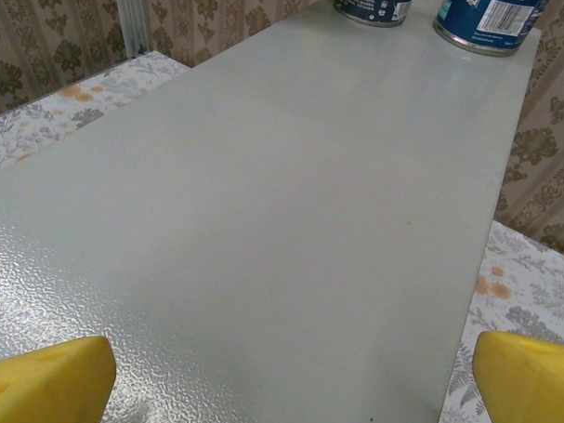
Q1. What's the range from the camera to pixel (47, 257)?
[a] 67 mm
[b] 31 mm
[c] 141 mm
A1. c

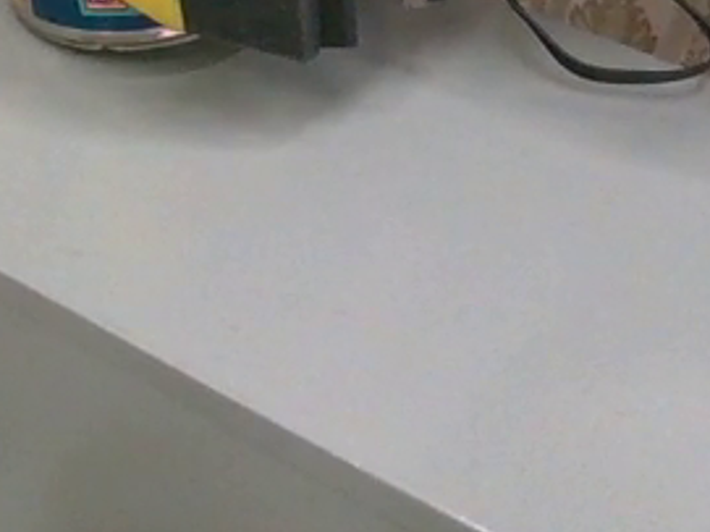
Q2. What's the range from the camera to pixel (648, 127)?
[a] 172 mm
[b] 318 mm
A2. b

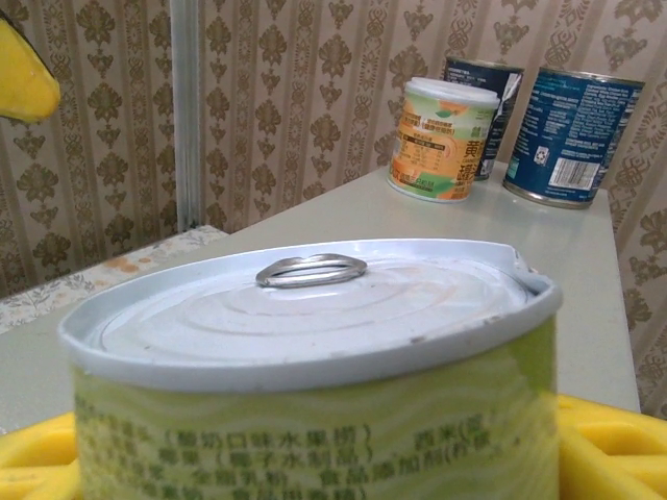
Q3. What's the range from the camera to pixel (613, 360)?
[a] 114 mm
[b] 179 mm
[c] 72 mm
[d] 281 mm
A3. b

